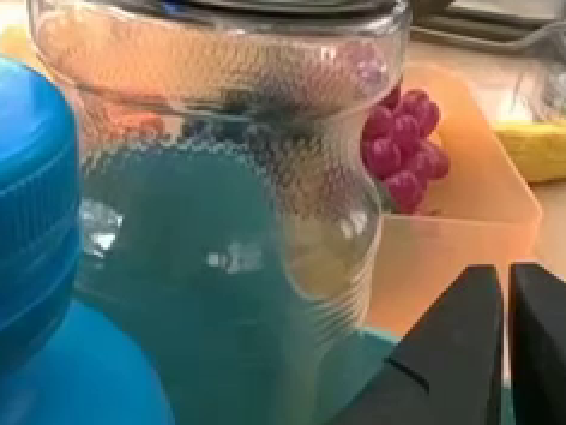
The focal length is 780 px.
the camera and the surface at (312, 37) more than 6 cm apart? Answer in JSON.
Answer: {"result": true}
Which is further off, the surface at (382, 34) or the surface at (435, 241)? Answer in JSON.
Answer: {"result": "surface at (435, 241)"}
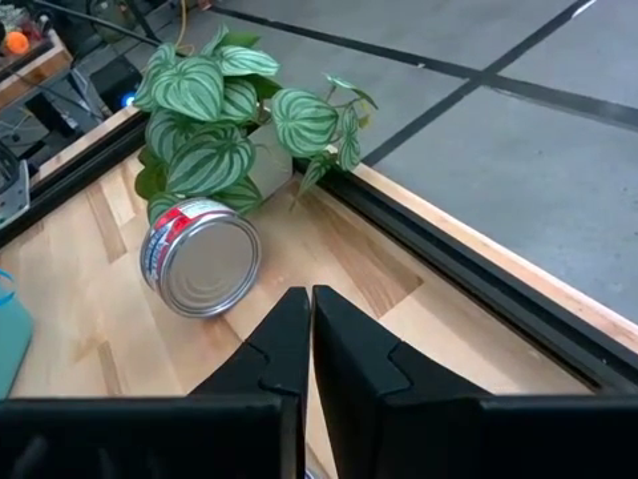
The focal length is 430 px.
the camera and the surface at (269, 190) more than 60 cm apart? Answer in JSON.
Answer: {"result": false}
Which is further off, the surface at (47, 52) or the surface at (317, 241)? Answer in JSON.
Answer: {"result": "surface at (47, 52)"}
